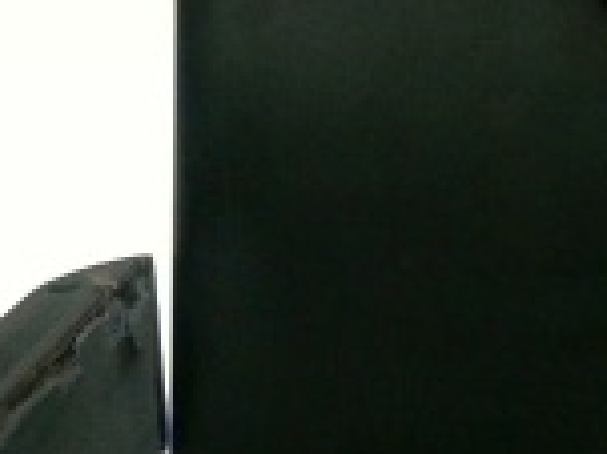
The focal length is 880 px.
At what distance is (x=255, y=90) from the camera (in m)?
0.079

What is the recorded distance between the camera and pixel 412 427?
87 millimetres

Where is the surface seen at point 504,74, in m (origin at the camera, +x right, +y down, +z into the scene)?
(0.018, -0.013, 0.077)

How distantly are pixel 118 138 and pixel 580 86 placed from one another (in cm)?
22.2

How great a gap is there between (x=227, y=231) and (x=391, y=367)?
21 millimetres

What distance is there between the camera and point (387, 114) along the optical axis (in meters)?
0.078

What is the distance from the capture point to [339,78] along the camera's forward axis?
0.253 ft

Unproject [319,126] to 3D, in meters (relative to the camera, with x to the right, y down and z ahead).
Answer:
(0.002, -0.009, 0.079)

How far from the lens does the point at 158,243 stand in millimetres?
255

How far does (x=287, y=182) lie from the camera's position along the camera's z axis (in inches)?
3.19

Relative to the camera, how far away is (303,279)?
0.272 feet

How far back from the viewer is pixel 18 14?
32.5cm

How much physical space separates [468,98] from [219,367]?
0.035 meters

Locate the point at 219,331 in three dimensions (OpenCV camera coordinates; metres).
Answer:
(-0.008, 0.010, 0.085)

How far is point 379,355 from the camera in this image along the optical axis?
85mm

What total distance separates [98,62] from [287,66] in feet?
0.790
